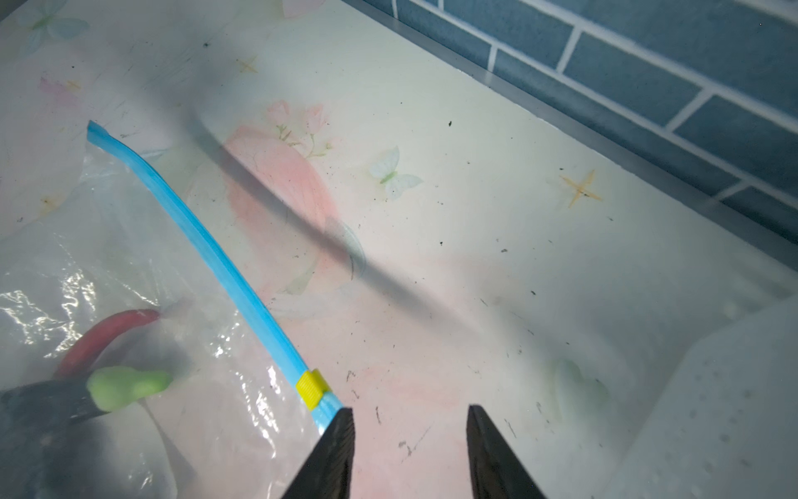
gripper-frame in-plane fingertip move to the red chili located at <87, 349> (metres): left by 0.242, then down by 0.065
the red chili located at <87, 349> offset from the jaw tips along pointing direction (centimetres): 10.5
